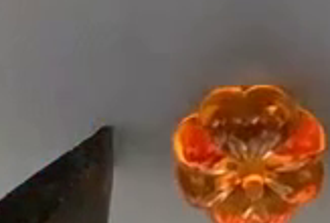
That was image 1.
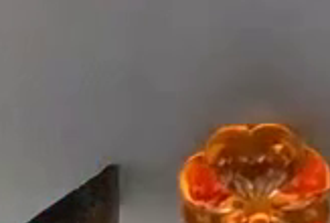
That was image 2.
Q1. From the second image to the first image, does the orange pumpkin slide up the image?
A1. Yes

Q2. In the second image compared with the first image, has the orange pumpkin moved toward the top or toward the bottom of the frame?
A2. Toward the bottom

